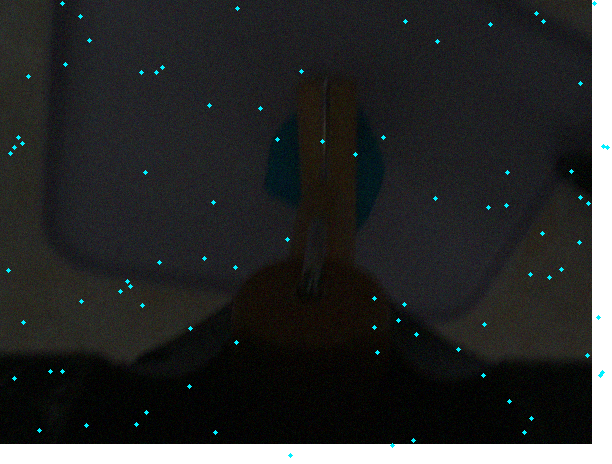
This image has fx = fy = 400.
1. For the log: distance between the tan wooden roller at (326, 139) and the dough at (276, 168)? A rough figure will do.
0.06m
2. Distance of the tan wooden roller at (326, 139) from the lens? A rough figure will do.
0.18m
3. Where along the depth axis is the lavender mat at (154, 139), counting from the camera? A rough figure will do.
0.22m
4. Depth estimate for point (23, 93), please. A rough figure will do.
0.20m
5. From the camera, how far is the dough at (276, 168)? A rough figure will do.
0.24m
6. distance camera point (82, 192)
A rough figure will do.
0.23m
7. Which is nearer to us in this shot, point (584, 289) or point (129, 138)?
Point (129, 138)
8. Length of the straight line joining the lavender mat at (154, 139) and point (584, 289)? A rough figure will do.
0.38m
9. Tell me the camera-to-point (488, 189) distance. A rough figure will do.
0.27m
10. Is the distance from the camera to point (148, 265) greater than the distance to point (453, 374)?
Yes
